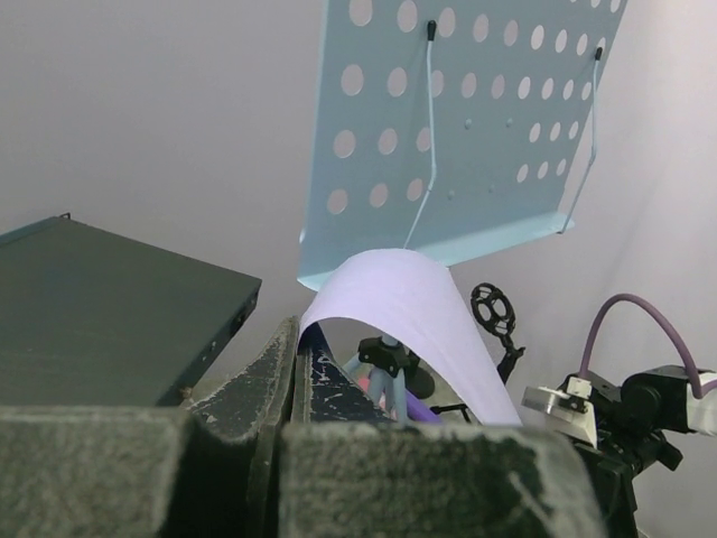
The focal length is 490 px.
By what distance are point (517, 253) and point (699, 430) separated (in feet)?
1.802

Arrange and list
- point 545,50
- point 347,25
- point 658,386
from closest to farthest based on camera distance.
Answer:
1. point 347,25
2. point 545,50
3. point 658,386

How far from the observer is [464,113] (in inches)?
16.39

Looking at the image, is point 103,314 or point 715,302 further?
point 715,302

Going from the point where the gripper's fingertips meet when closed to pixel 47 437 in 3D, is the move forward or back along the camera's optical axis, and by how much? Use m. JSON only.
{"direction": "back", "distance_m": 0.116}

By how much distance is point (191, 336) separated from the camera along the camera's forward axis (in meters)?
0.443

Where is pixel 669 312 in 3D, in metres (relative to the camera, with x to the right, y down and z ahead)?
(0.495, 0.069, 0.807)

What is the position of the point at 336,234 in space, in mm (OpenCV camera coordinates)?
(-18, -26, 373)

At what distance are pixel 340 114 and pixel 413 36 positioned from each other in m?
0.080

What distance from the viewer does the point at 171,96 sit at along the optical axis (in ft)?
2.142

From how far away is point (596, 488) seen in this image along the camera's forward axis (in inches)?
19.13

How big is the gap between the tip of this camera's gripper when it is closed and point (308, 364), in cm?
4.7

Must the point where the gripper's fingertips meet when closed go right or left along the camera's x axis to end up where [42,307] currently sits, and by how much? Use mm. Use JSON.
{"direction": "left", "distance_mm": 275}

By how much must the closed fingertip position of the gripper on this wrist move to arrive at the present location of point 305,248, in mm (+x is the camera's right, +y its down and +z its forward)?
(-22, -34, 209)

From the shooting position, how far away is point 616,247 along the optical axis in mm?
864

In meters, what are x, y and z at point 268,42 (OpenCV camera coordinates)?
(-0.133, -0.333, 0.701)

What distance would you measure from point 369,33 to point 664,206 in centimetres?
68.7

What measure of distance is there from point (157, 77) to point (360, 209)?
1.403 feet

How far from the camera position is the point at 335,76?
31.3 cm

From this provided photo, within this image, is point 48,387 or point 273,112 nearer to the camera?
point 48,387

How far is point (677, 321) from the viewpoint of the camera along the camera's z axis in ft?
2.618

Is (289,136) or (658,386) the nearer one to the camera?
(658,386)

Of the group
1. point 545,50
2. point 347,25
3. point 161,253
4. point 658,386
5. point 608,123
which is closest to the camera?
point 347,25

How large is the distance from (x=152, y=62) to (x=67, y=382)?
17.92 inches

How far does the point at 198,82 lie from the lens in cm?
66.7

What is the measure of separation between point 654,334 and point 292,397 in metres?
0.892

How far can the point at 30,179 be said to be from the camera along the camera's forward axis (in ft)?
1.919
